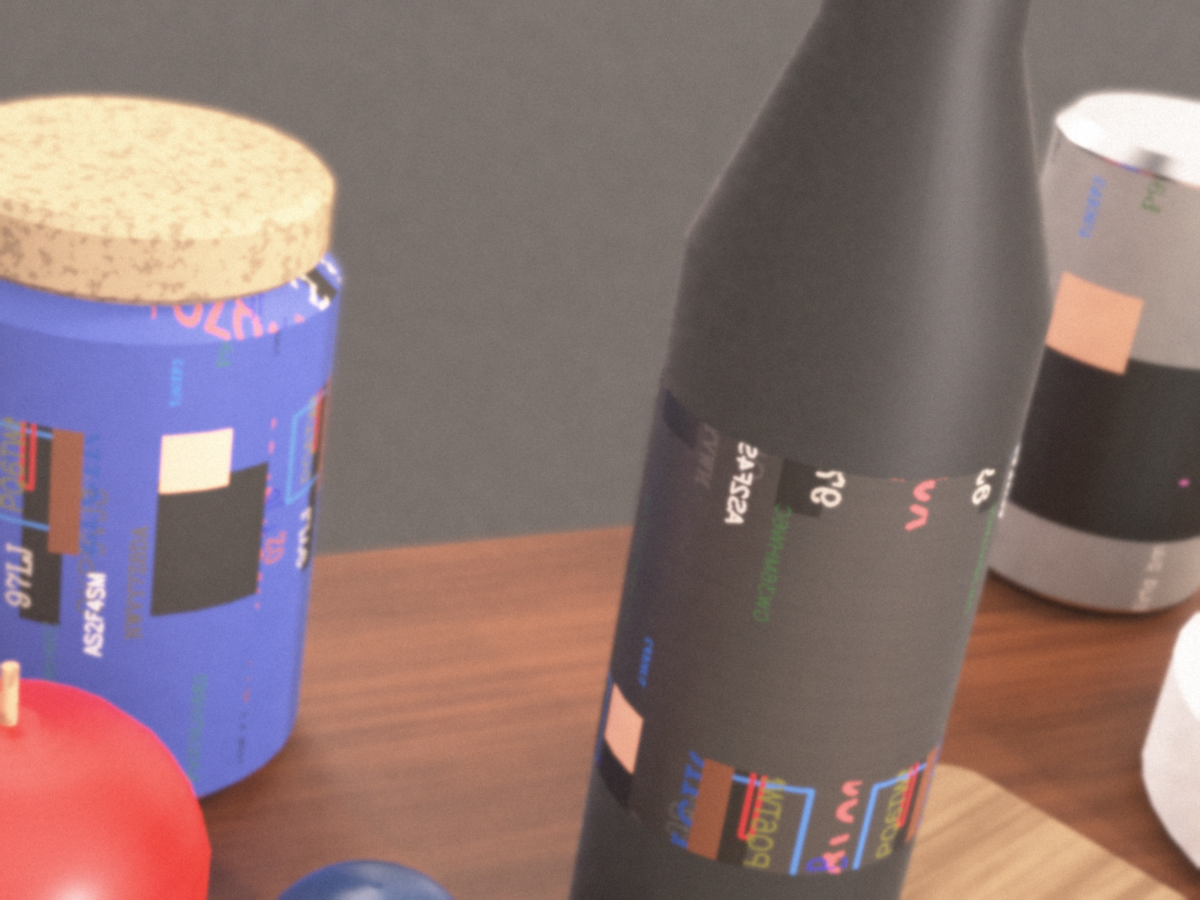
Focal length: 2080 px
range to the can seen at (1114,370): 505 mm
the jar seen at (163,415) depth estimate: 360 mm
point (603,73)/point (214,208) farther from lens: point (603,73)
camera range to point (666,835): 352 mm
